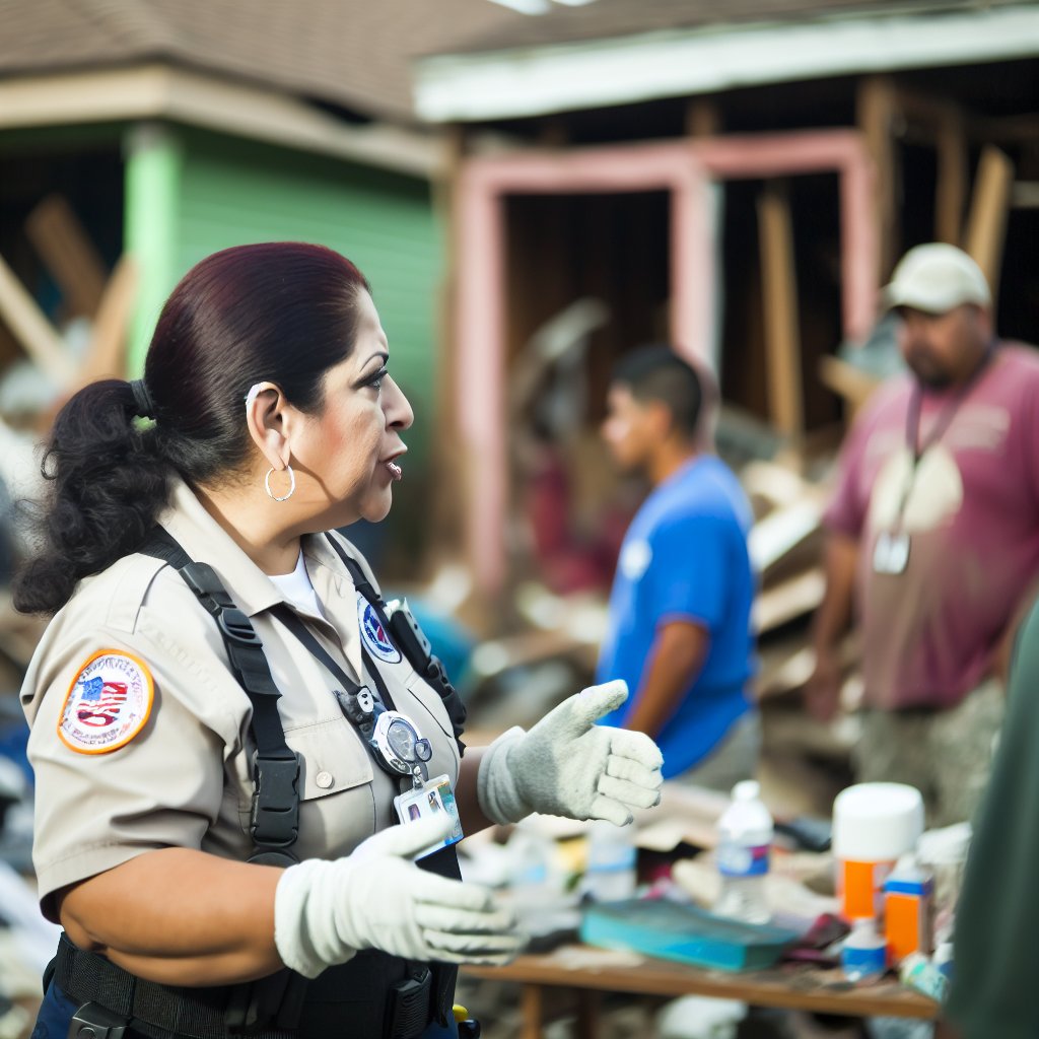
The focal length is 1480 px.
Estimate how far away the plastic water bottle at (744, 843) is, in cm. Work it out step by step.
Endpoints: (746, 780), (742, 921)
Real size ≈ 34.3 cm
Apparent size = sqrt((746 - 742)^2 + (921 - 780)^2) = 141 px
Depth = focal length * real size / apparent size = 1480 * 34.3 / 141 = 360.0 cm
